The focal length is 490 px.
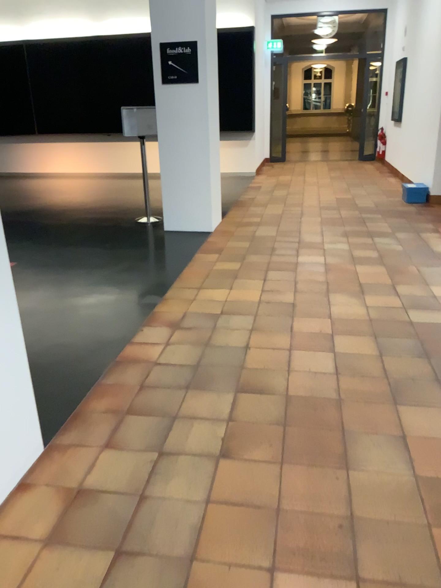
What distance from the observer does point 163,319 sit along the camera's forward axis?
3.33m

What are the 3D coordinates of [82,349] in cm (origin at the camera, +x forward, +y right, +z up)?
(294, -82, -37)

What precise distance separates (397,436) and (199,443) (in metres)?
0.85

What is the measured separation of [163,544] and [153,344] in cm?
148

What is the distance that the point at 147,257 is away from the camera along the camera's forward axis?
4.76 meters

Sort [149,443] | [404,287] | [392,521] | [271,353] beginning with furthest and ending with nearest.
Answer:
1. [404,287]
2. [271,353]
3. [149,443]
4. [392,521]

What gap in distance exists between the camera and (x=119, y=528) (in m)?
1.66

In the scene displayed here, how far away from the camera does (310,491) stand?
1805mm

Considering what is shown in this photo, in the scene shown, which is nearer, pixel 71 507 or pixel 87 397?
pixel 71 507

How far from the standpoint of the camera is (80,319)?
3.37m

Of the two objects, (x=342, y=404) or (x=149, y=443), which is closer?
(x=149, y=443)

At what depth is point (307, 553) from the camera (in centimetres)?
155

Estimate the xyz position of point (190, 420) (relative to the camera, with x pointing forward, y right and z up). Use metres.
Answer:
(2.25, -0.13, -0.61)

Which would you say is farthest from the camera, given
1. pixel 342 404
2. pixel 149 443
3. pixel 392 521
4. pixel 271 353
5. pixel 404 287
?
pixel 404 287

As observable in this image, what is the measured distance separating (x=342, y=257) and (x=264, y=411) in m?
2.59

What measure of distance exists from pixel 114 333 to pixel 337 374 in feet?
4.66

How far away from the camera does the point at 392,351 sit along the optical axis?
9.28ft

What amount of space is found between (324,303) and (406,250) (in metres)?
1.65

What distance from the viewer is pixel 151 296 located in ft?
12.3

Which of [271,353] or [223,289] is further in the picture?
[223,289]

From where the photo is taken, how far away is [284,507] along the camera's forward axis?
1.73 m

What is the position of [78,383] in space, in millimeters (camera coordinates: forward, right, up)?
(2574, -742, -504)

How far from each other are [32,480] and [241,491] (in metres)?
0.81
